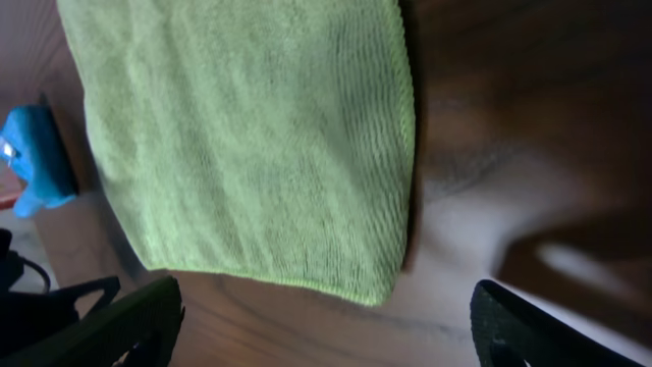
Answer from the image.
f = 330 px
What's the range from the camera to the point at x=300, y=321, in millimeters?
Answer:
approximately 171 millimeters
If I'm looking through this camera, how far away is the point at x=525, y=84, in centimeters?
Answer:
approximately 8.1 centimeters
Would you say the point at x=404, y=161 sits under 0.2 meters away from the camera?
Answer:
yes
